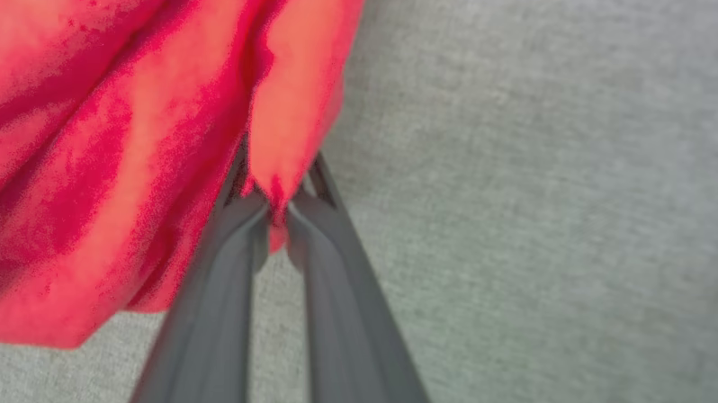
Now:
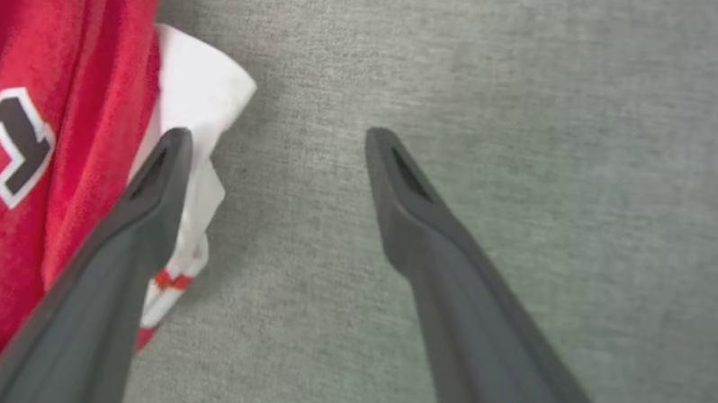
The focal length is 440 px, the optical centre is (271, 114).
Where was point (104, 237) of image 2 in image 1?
on the gripper
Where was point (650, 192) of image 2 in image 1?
out of view
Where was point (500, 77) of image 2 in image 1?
out of view
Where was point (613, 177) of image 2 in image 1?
out of view
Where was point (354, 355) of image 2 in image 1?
out of view
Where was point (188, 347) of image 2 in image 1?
out of view
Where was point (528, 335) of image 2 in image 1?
on the gripper
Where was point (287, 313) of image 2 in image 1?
out of view
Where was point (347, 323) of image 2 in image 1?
out of view
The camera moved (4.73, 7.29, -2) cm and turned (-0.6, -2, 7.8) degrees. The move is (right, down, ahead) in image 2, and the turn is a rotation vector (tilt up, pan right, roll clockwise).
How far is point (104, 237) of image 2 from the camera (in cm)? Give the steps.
Same point in image 1: it moves with the camera, so can't triangulate
Depth by eye ~ 7.5 cm
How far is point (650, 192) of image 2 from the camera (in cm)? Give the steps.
Same point in image 1: out of view, so can't triangulate
Depth by eye ~ 11.1 cm
